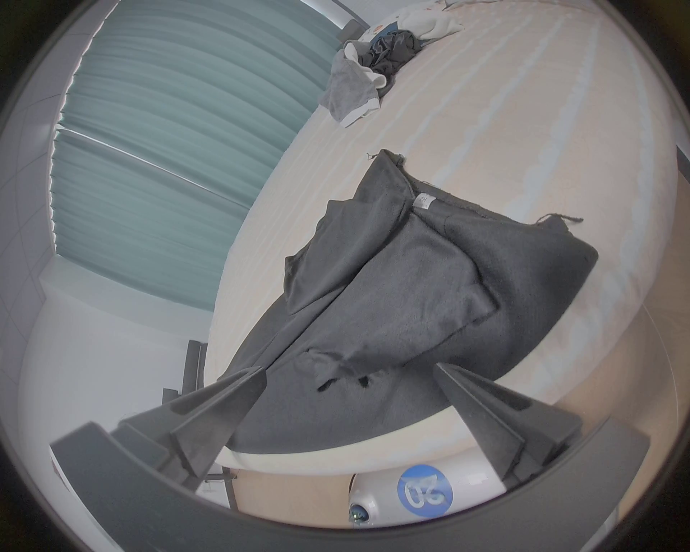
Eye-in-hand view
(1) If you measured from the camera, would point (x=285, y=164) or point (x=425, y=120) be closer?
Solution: point (x=425, y=120)
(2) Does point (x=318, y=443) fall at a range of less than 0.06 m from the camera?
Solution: no
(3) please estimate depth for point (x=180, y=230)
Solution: 1.450 m
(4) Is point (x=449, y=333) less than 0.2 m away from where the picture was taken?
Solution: yes
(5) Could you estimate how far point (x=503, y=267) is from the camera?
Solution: 0.080 m
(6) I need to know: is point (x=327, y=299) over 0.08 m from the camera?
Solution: yes
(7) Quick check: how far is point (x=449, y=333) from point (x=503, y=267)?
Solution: 0.047 m
